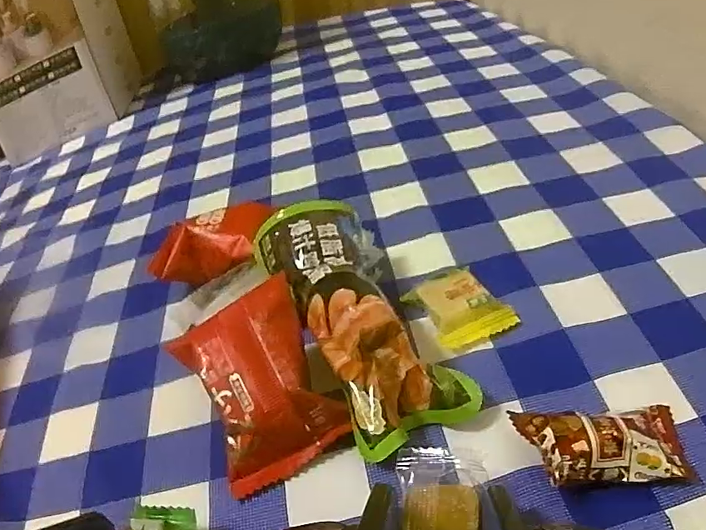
Q1. Is the white box nearer to the camera than the big red packet at pixel [265, 391], or the other way round?
A1. big red packet

Q2. Is the brown-red candy nearer to the camera than the smaller red packet at pixel [207, 249], or the other way round?
A2. brown-red candy

Q3. Is the green snack nearer to the camera than the yellow packet at pixel [461, 307], or the other way round?
A3. green snack

Q4. From the camera, how far is the long green-and-black bag in m? Number only.
A4. 0.202

Q5. How about the yellow packet at pixel [461, 307], does it exceed 0.01 m across? Yes or no?
A5. yes

Q6. If I drew a straight line from the white box at pixel [49, 57] to the long green-and-black bag at pixel [357, 332], how long would it be in m? Number only.
A6. 0.494

